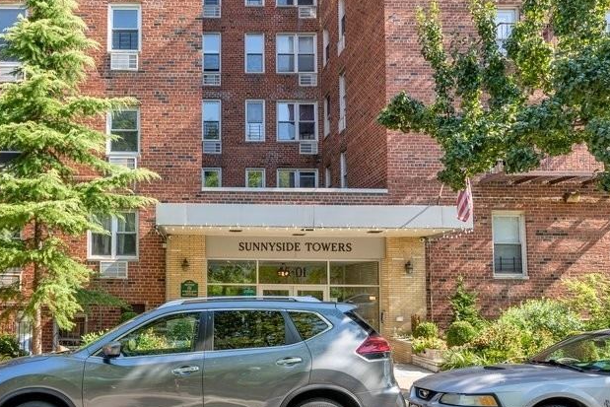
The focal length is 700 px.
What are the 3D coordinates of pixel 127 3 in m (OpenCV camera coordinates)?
(-4.77, -5.39, 18.18)

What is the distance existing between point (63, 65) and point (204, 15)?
14456 mm

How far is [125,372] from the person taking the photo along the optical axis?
6549mm

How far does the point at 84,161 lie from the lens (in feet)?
42.5

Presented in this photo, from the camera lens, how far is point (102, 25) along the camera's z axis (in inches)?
709

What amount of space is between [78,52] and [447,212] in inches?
346

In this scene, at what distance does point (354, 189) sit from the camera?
18.1 m

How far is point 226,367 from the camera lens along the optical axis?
265 inches

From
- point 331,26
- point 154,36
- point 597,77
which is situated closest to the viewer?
point 597,77

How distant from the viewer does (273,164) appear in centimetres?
2622

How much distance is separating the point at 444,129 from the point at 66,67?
7.10 m

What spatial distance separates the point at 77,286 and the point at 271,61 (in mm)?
15755

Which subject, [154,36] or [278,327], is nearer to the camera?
[278,327]

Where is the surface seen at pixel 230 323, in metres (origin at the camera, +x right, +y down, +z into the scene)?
(-0.76, 1.20, 6.98)

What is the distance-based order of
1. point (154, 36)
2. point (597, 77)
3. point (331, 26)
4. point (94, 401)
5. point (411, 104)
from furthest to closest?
1. point (331, 26)
2. point (154, 36)
3. point (411, 104)
4. point (597, 77)
5. point (94, 401)

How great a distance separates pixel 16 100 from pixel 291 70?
608 inches

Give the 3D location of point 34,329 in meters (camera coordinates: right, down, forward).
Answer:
(-5.04, 2.36, 12.56)

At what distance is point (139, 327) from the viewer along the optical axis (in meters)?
6.78

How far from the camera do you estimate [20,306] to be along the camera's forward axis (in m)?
12.7

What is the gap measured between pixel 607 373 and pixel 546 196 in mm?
11478

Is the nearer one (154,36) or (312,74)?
(154,36)

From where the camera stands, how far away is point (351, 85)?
22.1 m
